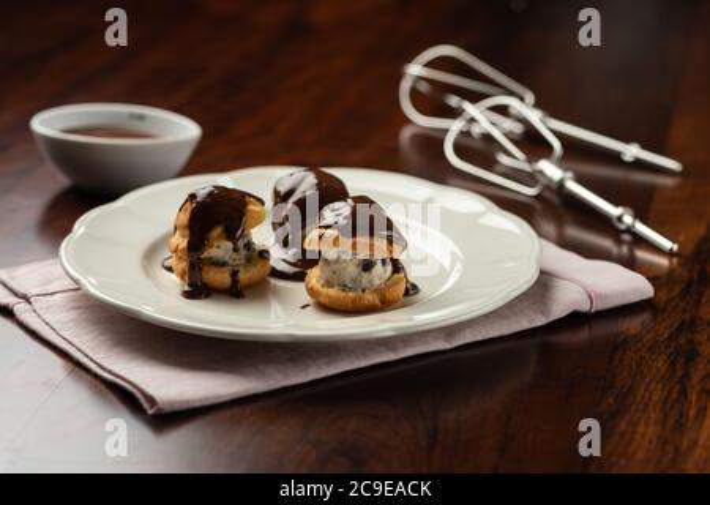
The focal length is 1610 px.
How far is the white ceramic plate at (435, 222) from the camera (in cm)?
88.9
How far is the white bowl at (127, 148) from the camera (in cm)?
105.2
